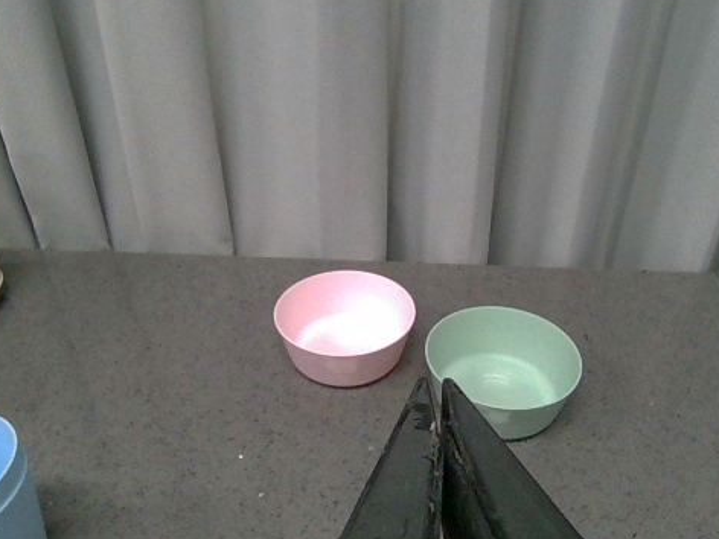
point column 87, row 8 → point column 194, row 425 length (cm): 39.8
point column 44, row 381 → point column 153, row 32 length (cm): 32.1
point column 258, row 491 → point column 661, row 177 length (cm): 51.9
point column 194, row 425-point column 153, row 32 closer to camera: point column 194, row 425
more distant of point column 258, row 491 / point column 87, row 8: point column 87, row 8
